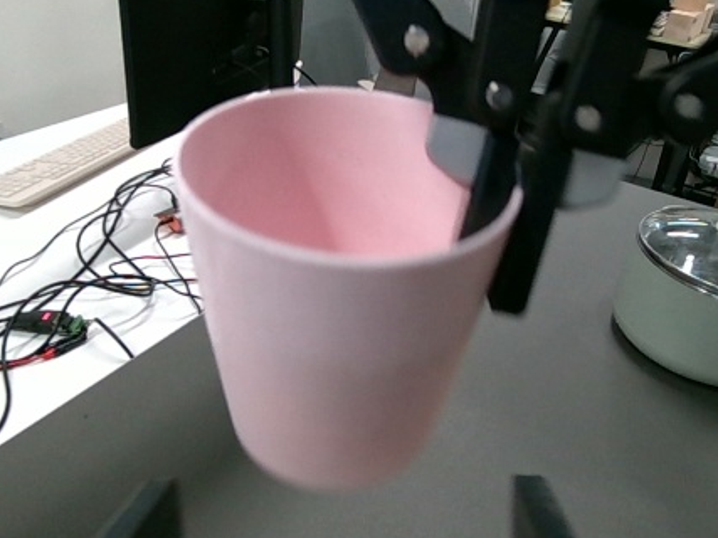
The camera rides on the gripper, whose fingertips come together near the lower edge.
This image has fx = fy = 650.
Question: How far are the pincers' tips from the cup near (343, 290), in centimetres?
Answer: roughly 6.6 cm

